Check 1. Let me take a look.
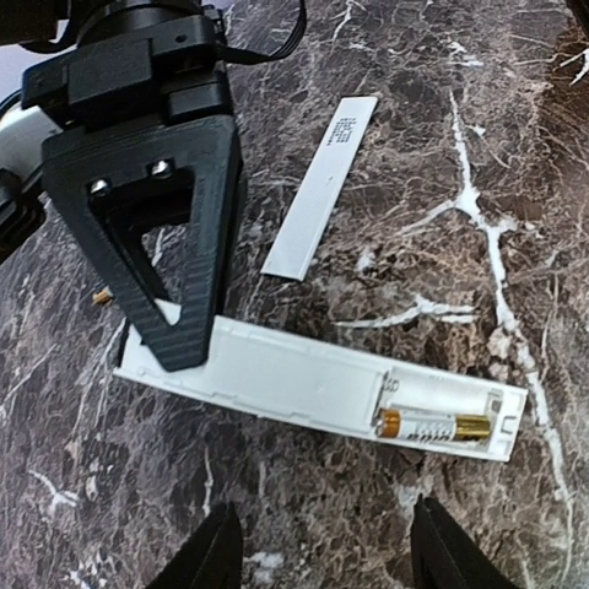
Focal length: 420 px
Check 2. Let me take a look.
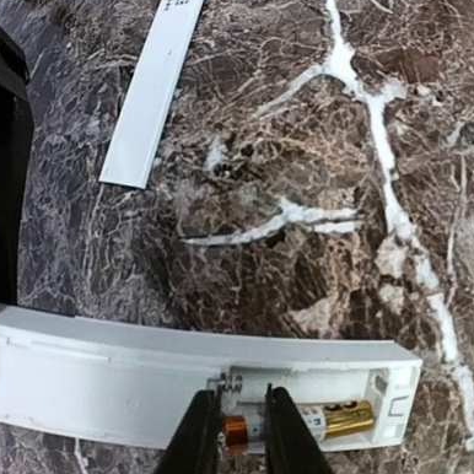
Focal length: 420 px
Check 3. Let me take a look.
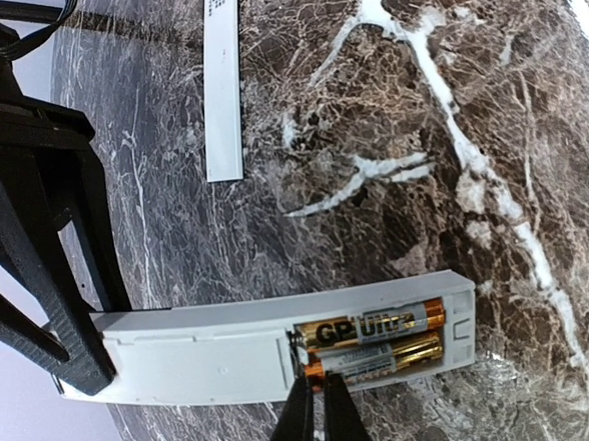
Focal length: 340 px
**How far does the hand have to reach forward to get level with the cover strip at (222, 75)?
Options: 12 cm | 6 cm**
12 cm

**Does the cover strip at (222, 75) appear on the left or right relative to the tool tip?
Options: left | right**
left

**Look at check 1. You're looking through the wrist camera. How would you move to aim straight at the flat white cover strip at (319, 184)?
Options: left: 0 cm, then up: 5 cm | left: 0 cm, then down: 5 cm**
left: 0 cm, then up: 5 cm

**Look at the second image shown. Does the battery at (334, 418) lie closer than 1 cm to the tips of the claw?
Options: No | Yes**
No

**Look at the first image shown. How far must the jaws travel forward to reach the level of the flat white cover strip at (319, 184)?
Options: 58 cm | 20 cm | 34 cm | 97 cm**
20 cm

